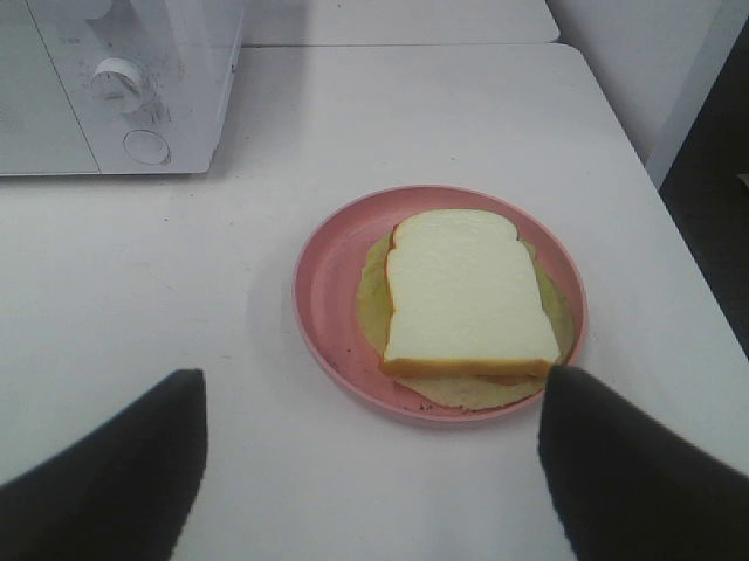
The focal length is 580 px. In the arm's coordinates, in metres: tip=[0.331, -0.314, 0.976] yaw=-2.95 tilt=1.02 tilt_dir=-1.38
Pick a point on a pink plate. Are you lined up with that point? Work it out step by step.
Pink plate: at (323, 282)
Spot straight below the gripper: below the picture
Error right in the picture ~ -0.030 m
Error up in the picture ~ 0.208 m
Picture right, in the arm's axes = (cos(yaw), sin(yaw)) = (cos(-2.95), sin(-2.95)) = (-0.982, -0.190)
Picture up, in the arm's axes = (-sin(yaw), cos(yaw)) = (0.190, -0.982)
Move = error right * picture right + error up * picture up = -0.030 * (-0.982, -0.190) + 0.208 * (0.190, -0.982) = (0.069, -0.199) m
Goal = tip + move = (0.331, -0.314) + (0.069, -0.199) = (0.400, -0.513) m
Distance to move = sqrt(0.069**2 + (-0.199)**2) = 0.211 m
Lined up (within 0.02 m)? 0.211 >= 0.02, so no
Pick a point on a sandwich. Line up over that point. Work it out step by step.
Sandwich: at (468, 293)
Spot straight below the gripper: below the picture
Error right in the picture ~ 0.069 m
Error up in the picture ~ 0.167 m
Picture right, in the arm's axes = (cos(yaw), sin(yaw)) = (cos(-2.95), sin(-2.95)) = (-0.982, -0.190)
Picture up, in the arm's axes = (-sin(yaw), cos(yaw)) = (0.190, -0.982)
Move = error right * picture right + error up * picture up = 0.069 * (-0.982, -0.190) + 0.167 * (0.190, -0.982) = (-0.036, -0.177) m
Goal = tip + move = (0.331, -0.314) + (-0.036, -0.177) = (0.295, -0.491) m
Distance to move = sqrt((-0.036)**2 + (-0.177)**2) = 0.181 m
Lined up before the move (within 0.02 m)? 0.181 >= 0.02, so no
